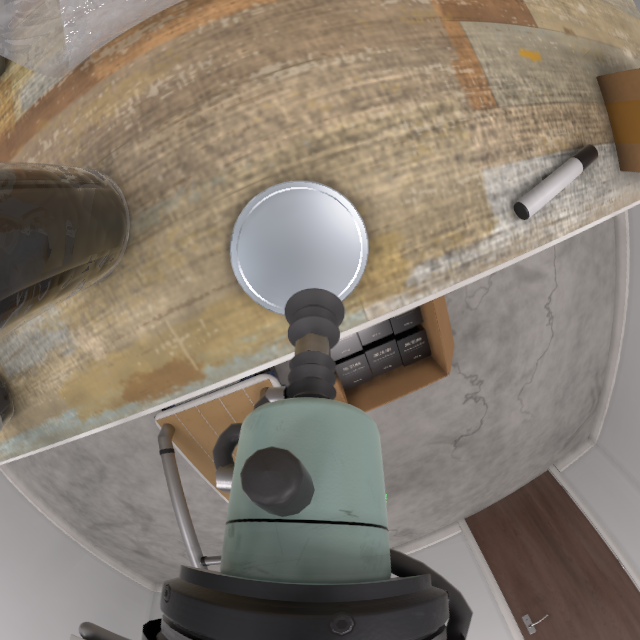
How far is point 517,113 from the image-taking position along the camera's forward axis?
0.173m

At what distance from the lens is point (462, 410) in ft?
4.228

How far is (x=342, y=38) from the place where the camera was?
0.478 ft

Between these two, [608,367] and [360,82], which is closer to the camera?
[360,82]

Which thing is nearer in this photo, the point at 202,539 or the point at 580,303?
the point at 580,303

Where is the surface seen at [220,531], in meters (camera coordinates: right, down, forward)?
(-0.607, 1.291, 1.466)

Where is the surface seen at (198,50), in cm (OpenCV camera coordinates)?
(-8.4, -18.6, 13.8)

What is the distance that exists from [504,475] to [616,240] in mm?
1635

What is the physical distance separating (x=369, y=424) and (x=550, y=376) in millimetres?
1792

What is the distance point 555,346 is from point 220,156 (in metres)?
1.696

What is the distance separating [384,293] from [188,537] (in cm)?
101.2

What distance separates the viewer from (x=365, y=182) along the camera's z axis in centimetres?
18.8

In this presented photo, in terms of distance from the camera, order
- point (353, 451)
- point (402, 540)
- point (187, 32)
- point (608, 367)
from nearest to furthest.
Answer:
point (353, 451) < point (187, 32) < point (608, 367) < point (402, 540)

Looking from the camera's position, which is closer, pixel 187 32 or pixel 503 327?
pixel 187 32

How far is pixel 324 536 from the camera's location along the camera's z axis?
0.152 ft

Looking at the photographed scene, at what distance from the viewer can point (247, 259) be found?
0.186 m

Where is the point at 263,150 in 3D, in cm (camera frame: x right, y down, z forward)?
(-3.7, -11.0, 17.3)

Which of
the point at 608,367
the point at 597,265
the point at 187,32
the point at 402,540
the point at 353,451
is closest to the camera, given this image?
the point at 353,451

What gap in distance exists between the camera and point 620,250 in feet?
3.445

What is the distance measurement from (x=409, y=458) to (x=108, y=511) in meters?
1.916

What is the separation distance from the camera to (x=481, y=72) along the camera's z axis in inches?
6.26

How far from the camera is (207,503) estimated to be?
1.350 metres

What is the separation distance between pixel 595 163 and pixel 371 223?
0.887ft
